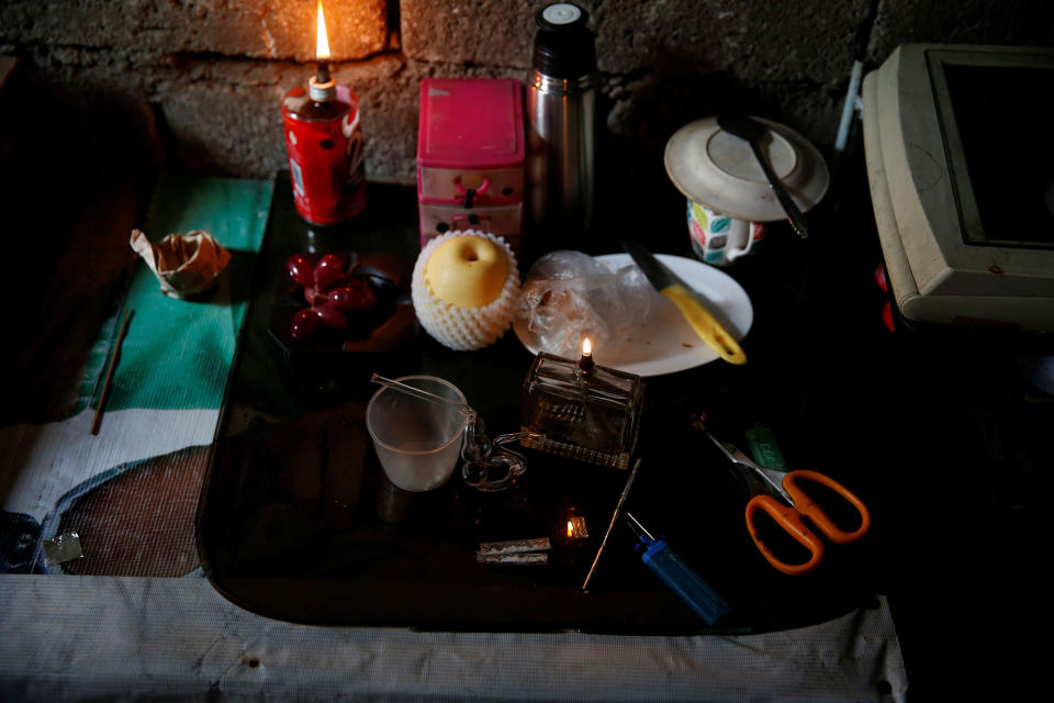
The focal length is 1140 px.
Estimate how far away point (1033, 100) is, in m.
0.982
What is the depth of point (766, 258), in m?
1.065
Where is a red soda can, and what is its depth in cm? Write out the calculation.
Pixel: (325, 152)
Endpoints: (313, 78), (333, 223)
Apparent size = √((333 − 313)² + (223 − 78)²) = 146 px
Real size ≈ 13.7 cm
Distance from the camera = focal length × real size ÷ apparent size = 1140 × 13.7 ÷ 146 = 107.0 cm
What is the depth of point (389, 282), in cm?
101.5
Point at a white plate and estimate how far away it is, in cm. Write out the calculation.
Pixel: (669, 322)
Endpoints: (533, 353), (748, 298)
Apparent size = √((748 − 533)² + (353 − 298)²) = 222 px
Real size ≈ 19.6 cm
Distance from the camera = focal length × real size ÷ apparent size = 1140 × 19.6 ÷ 222 = 100.6 cm
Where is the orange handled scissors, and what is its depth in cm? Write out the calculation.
Pixel: (794, 508)
Endpoints: (693, 424), (847, 543)
Apparent size = √((847 − 693)² + (543 − 424)²) = 195 px
Real size ≈ 14.8 cm
Distance from the camera = focal length × real size ÷ apparent size = 1140 × 14.8 ÷ 195 = 86.5 cm
